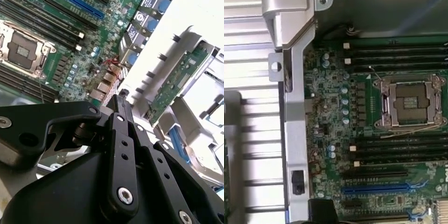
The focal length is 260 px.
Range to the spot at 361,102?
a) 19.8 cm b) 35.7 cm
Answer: b
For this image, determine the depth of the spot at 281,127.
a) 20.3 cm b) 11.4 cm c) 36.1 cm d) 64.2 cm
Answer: c
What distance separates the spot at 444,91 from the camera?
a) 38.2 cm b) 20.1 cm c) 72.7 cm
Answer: a
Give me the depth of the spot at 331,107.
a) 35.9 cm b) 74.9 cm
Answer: a
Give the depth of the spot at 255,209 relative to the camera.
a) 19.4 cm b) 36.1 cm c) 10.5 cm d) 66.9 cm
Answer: b
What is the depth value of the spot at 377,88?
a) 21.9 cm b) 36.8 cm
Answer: b
